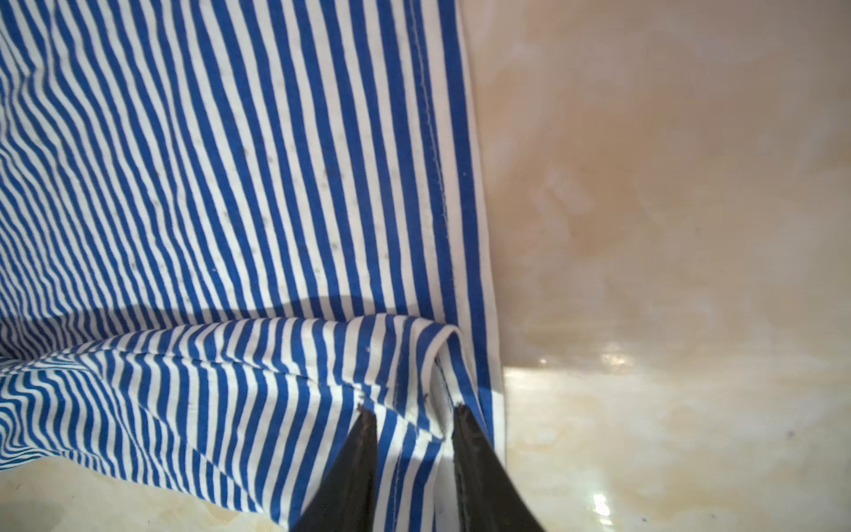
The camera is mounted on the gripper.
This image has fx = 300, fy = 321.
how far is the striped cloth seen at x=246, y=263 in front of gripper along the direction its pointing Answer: 4.6 centimeters ahead.
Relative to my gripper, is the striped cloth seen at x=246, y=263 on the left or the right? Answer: I'm going with left.
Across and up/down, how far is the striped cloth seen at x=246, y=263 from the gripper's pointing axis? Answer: It's 7.1 centimeters left and 3.1 centimeters up.
